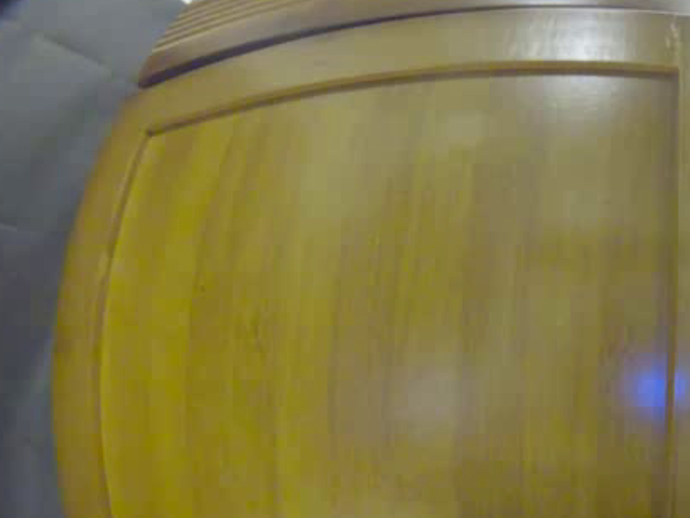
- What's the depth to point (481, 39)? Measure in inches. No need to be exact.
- 8 in.
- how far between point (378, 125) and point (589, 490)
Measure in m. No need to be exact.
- 0.18 m.
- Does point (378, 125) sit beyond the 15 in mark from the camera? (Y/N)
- N.
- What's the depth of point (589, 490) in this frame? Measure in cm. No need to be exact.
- 15 cm.
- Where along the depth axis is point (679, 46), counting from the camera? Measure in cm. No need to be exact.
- 17 cm.
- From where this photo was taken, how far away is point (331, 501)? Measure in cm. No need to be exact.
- 19 cm.
